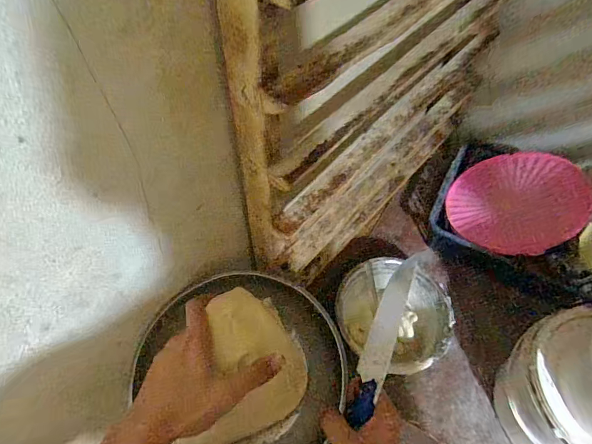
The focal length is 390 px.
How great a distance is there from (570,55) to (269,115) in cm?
74.9

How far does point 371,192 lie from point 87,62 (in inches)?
19.37

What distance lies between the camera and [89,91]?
10.16 inches

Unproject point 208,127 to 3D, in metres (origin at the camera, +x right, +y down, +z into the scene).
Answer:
(-0.084, -0.091, 0.373)

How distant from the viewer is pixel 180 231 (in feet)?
1.44

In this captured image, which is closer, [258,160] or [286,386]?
[258,160]

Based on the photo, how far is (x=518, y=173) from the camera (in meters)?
0.79

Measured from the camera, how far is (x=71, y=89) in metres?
0.25

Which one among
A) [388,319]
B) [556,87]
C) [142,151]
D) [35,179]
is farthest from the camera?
[556,87]

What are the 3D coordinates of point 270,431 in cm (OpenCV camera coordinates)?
(-3.1, 24.8, 45.8)

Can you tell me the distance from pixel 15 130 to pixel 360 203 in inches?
19.58

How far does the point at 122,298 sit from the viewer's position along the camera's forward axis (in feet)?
1.37

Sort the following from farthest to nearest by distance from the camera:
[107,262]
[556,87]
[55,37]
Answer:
[556,87]
[107,262]
[55,37]

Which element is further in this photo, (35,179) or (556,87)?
(556,87)

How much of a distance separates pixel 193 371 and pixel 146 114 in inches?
9.31

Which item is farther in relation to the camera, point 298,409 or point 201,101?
point 298,409

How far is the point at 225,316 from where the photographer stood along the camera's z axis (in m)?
0.42

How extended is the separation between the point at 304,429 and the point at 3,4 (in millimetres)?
478

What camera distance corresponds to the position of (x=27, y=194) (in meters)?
0.27

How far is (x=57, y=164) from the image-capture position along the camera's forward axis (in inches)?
10.72

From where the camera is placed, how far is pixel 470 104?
0.84 meters

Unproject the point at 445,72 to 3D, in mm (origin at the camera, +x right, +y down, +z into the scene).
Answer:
(249, -249, 647)

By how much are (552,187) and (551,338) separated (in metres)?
0.34
